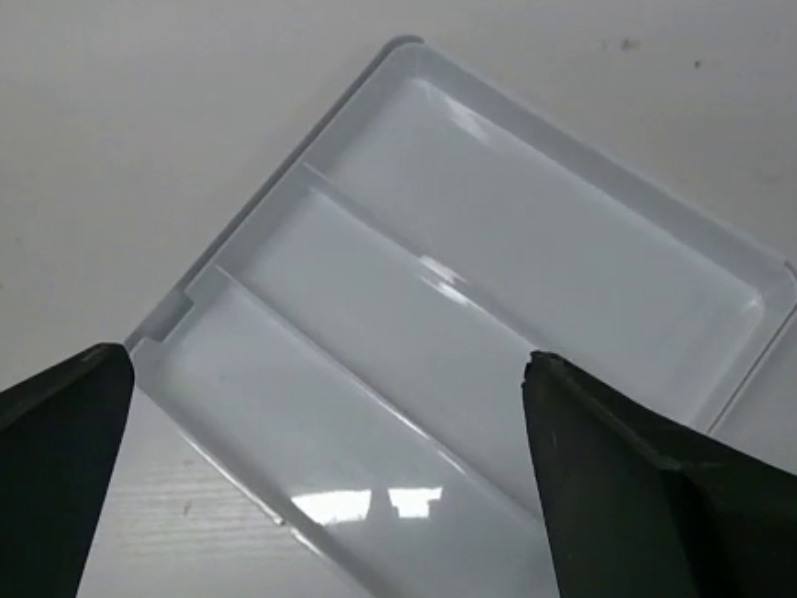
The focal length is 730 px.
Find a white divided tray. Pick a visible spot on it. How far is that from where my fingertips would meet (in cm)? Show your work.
Where the fingertips would meet: pixel (320, 365), depth ~ 14.9 cm
White divided tray: pixel (339, 352), depth ~ 42.4 cm
Ahead = object depth - fingertip depth = 42.4 - 14.9 = 27.5 cm
Right of the fingertips ~ 0.0 cm
Down from the fingertips ~ 2.3 cm
Straight-line distance = sqrt(ahead**2 + right**2 + down**2) = sqrt(27.5**2 + 0.0**2 + 2.3**2) = 27.6 cm
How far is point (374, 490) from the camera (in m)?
0.399
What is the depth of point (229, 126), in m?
0.483
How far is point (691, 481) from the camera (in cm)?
8.0
